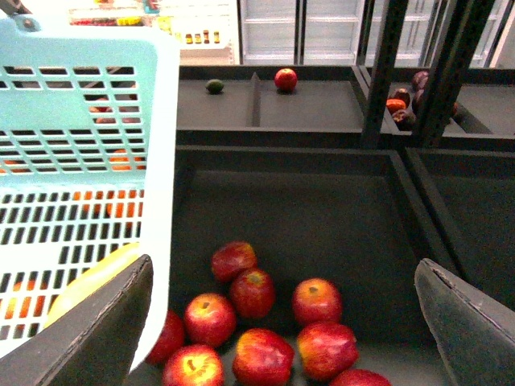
Prompt: Is the basket at (88,92) less than 10 centimeters from where the fingers end? Answer in JSON.
Response: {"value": false}

